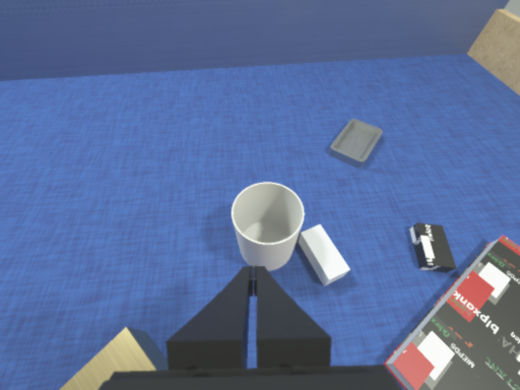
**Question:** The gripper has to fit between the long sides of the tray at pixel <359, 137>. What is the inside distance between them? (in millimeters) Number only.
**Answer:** 54

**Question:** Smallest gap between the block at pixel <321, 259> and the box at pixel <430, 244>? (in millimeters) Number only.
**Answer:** 106

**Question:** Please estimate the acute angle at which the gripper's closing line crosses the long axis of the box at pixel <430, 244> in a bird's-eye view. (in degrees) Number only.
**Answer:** 81

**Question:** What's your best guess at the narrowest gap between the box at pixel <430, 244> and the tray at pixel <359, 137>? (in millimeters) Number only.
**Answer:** 132

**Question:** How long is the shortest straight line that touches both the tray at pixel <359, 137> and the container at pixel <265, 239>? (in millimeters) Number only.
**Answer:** 178

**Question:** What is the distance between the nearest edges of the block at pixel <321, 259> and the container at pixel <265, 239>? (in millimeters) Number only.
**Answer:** 7

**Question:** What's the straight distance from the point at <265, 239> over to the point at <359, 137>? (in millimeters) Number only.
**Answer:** 286

